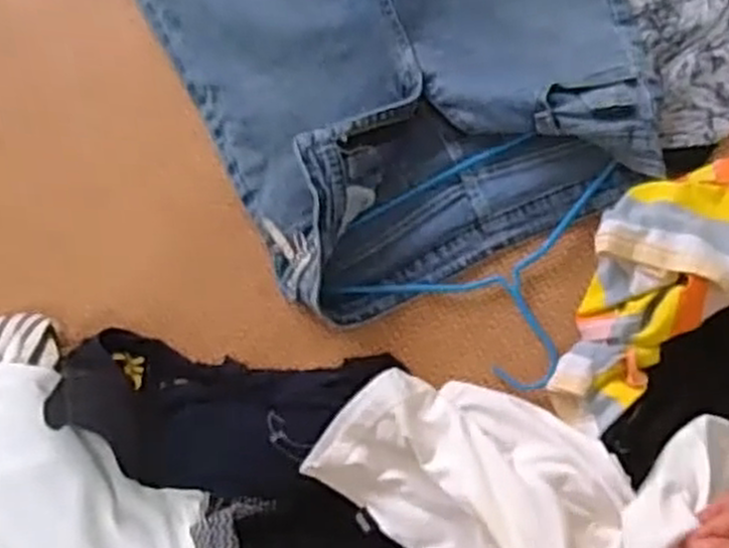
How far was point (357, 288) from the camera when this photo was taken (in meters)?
0.76

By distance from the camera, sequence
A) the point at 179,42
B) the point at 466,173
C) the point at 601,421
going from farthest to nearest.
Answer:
the point at 179,42 → the point at 466,173 → the point at 601,421

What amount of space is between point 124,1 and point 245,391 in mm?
395

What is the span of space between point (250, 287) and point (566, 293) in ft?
0.98

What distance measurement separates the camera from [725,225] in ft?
2.10

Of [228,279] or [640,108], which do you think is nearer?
[640,108]

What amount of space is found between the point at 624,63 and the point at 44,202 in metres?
0.58

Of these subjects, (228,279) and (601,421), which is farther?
(228,279)

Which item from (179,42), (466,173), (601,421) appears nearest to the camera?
(601,421)

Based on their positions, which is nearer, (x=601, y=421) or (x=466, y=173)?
(x=601, y=421)

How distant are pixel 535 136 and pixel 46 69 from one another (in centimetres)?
49.2

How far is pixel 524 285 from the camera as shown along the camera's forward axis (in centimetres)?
72.8

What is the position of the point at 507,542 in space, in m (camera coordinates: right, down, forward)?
(0.117, 0.217, 0.627)

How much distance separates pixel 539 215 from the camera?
2.382 ft

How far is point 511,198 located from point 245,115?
0.26 metres

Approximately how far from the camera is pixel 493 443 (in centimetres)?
67.8

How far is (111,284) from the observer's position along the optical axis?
849 millimetres

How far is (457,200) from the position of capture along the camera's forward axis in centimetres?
74.3

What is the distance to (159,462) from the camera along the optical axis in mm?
768

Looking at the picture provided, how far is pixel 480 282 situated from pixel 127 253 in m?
0.35

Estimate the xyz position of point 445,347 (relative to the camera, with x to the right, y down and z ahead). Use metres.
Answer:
(0.080, 0.069, 0.746)

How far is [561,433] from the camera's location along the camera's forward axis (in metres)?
0.67

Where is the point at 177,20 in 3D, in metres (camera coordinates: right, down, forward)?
(-0.165, -0.234, 0.822)
